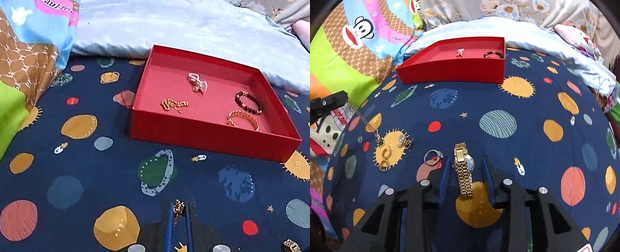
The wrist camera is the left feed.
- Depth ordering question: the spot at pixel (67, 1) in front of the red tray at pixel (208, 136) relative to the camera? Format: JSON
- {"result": false}
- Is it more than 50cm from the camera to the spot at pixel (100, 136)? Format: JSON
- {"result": false}
